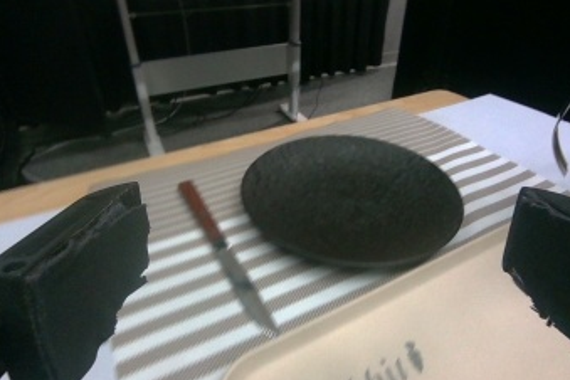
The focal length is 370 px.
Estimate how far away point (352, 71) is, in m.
2.611
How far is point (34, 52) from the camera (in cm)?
142.4
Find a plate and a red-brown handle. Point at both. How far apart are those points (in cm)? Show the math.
Plate: pixel (350, 199), depth ≈ 36.1 cm
Red-brown handle: pixel (200, 211), depth ≈ 34.3 cm
Offset across the image ≈ 14.4 cm
Depth offset = 36.1 − 34.3 = 1.8 cm
Distance = √(offset across the image² + depth offset²) = √(14.4² + 1.8²) = 14.5 cm
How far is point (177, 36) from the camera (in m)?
1.762
